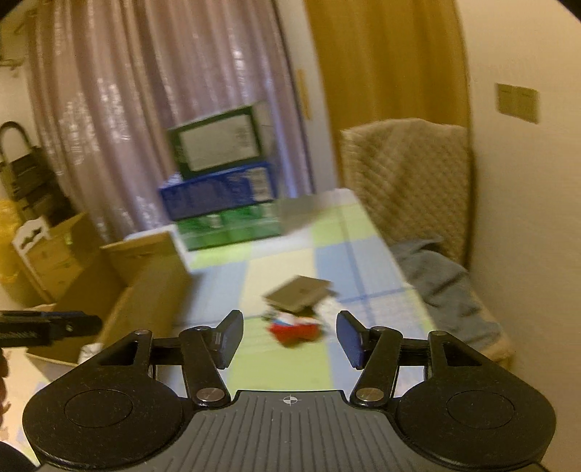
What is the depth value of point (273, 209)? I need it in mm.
About 617 millimetres.
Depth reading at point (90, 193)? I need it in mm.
About 1559 millimetres.
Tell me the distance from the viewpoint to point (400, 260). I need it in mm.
About 747 millimetres.
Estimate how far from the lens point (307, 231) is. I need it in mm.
About 656 millimetres.
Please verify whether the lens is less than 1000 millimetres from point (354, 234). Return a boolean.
True
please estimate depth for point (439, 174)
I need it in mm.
About 722 millimetres.
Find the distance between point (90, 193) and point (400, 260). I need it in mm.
About 2001 millimetres.
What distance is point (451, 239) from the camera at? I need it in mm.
About 819 millimetres.
